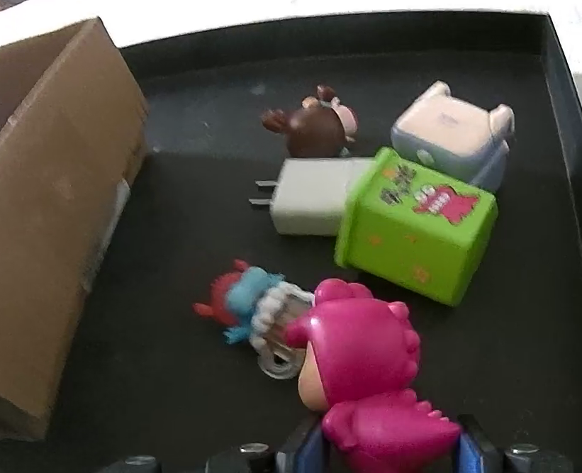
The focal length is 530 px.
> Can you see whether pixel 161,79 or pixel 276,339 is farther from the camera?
It would be pixel 161,79.
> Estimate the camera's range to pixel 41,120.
Roughly 20.0 centimetres from the viewpoint.
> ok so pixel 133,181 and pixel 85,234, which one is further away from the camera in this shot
That would be pixel 133,181.
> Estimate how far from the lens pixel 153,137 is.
31.7 centimetres from the camera.
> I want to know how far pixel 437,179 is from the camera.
18.5 centimetres, roughly.
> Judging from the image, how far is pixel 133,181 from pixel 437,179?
It's about 17.9 centimetres.
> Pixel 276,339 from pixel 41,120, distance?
About 13.3 centimetres, straight-line.
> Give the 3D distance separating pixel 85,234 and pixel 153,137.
Around 10.8 centimetres, point to point.
